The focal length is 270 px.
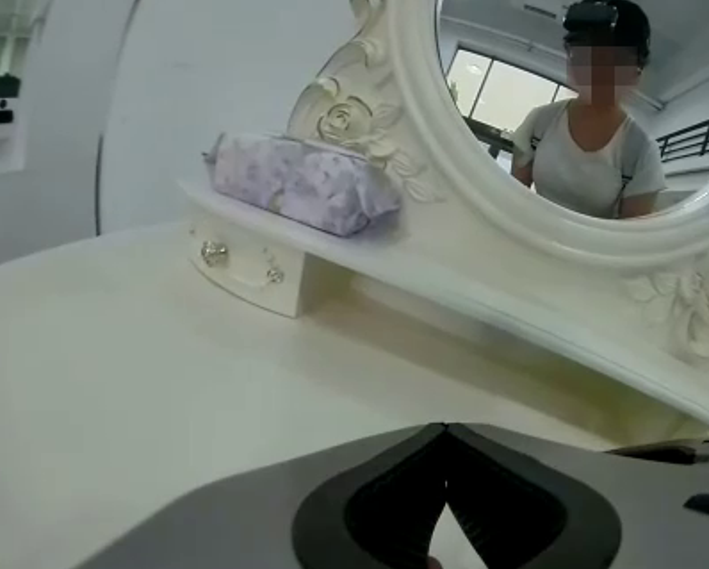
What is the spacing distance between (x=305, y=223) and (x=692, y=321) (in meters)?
0.429

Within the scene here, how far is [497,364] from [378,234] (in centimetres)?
19.1

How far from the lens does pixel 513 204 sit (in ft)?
0.732

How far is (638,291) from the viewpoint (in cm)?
18.4

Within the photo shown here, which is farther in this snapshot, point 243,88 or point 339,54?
point 243,88

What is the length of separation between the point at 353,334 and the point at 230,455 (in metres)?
0.153

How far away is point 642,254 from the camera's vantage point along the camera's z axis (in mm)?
167

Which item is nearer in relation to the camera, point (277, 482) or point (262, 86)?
point (277, 482)

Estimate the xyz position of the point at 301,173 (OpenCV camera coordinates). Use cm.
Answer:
(-4.4, -8.6, 21.3)

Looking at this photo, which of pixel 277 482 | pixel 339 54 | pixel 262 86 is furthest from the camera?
pixel 262 86

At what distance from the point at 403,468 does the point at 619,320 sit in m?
0.304

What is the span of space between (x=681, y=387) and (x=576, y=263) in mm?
162

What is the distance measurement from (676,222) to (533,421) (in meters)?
0.255

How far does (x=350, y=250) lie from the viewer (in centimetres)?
20.9

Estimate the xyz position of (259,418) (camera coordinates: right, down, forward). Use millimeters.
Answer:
(-63, 82, 164)

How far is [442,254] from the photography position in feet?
0.931

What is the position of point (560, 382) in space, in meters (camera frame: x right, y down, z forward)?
(0.234, 0.119, 0.241)

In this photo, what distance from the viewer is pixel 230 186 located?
0.794ft

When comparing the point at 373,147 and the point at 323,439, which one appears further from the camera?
the point at 373,147

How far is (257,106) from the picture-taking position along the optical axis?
1.151 ft

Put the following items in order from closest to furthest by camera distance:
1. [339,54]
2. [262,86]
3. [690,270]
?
[690,270], [339,54], [262,86]

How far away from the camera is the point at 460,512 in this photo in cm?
8.1

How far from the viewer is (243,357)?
0.682 ft
